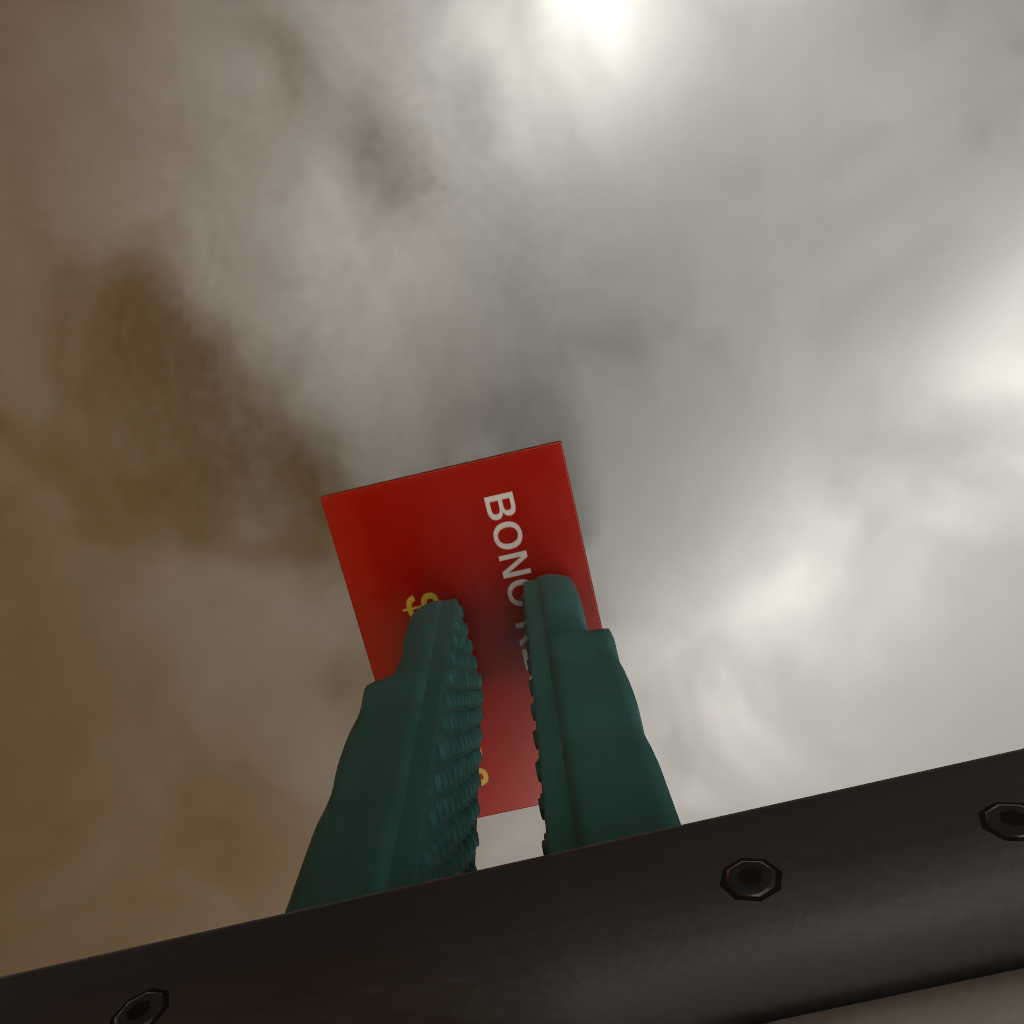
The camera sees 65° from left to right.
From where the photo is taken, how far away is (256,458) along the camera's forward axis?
0.174 m

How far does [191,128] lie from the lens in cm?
15.8

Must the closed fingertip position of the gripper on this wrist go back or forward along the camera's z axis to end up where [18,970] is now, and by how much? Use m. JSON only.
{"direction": "forward", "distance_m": 0.022}

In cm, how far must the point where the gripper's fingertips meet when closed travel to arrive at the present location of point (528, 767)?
3.4

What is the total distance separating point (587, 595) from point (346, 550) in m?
0.055

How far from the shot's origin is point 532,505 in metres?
0.176

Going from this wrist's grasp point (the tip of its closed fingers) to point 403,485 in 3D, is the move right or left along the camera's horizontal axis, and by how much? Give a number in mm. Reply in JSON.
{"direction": "left", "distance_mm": 21}

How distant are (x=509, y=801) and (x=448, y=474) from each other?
8.2cm

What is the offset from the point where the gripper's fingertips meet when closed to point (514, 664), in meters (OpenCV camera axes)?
(0.003, 0.007, 0.002)

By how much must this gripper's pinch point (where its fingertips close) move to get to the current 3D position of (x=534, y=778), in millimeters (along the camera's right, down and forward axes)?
(8, 35, 9)

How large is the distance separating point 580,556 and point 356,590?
0.051m

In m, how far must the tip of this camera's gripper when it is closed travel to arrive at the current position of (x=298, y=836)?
0.073

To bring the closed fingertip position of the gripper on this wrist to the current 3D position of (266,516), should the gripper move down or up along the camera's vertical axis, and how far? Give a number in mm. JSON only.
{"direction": "up", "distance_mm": 28}

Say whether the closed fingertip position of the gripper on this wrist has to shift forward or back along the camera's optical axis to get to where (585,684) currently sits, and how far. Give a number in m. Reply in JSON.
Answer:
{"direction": "back", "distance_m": 0.060}

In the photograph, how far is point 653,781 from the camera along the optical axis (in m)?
0.096

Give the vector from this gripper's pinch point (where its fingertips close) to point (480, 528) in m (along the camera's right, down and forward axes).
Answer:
(-0.005, -0.025, -0.006)

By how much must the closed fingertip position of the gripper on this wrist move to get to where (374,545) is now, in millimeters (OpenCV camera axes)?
(-28, -21, -6)

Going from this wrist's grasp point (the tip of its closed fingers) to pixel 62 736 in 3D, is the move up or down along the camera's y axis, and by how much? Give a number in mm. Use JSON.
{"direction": "down", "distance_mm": 25}

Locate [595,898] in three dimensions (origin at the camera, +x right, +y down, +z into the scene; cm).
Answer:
(0.7, 3.1, 6.5)

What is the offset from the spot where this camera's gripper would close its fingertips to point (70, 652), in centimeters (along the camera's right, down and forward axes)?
(-9.9, 0.4, 0.1)
